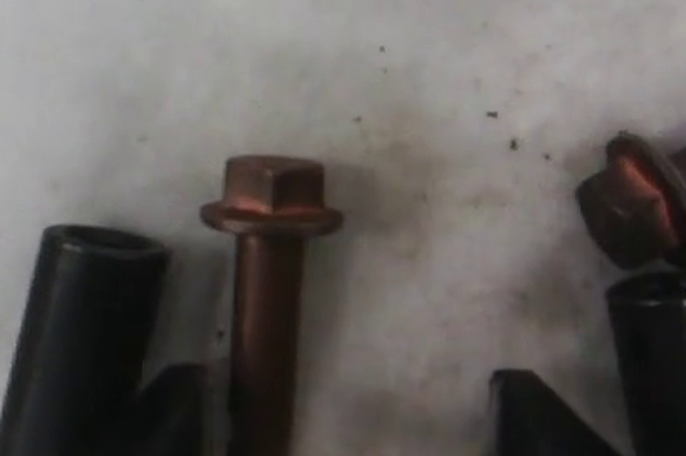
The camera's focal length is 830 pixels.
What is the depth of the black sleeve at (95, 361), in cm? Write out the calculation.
Actual size ≈ 1.7 cm
Endpoints: (18, 343), (142, 373)
Size in the image = √((142 - 18)² + (373 - 343)²) = 128 px
Depth = focal length × actual size / size in the image = 830 × 1.7 / 128 = 11.0 cm
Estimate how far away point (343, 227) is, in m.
0.123
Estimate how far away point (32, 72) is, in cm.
12.2
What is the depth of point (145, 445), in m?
0.095
